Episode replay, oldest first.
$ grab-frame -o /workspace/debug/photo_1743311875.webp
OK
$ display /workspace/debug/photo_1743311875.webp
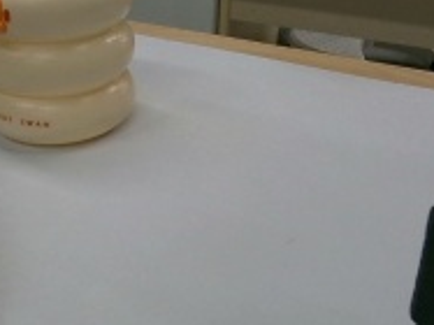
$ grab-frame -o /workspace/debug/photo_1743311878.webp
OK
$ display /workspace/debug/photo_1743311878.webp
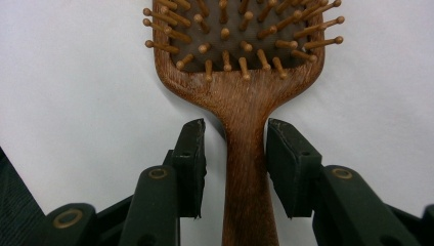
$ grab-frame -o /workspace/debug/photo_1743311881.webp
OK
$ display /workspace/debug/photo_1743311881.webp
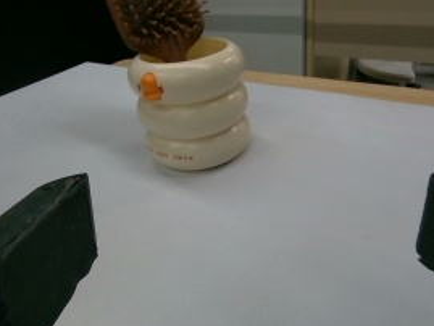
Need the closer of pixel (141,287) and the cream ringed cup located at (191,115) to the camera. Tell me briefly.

That would be pixel (141,287).

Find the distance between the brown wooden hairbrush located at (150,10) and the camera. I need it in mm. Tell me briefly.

Looks like 291 mm.

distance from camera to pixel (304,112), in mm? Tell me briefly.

The camera is 396 mm from pixel (304,112).

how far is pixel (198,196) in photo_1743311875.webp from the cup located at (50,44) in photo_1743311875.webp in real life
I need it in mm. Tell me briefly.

It comes to 116 mm.

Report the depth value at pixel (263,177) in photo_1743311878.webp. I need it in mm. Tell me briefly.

About 85 mm.

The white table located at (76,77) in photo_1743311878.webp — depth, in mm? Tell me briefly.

120 mm or so.

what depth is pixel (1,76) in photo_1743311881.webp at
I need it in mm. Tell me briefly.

1011 mm or so.

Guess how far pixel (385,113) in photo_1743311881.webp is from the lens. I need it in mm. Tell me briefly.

Somewhere near 370 mm.

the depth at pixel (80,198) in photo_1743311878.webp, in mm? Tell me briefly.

Depth: 116 mm.

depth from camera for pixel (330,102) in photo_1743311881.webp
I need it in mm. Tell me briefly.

Looks like 409 mm.

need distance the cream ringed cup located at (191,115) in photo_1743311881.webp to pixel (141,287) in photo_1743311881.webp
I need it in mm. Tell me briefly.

~138 mm

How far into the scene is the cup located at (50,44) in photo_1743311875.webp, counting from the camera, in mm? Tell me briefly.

Approximately 271 mm.

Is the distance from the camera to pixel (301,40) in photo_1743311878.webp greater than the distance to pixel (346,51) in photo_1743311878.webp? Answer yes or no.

No.

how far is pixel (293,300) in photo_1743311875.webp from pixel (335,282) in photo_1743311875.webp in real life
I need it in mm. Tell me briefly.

That's roughly 23 mm.

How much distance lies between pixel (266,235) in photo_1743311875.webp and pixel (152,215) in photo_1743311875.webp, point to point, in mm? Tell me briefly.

Around 57 mm.

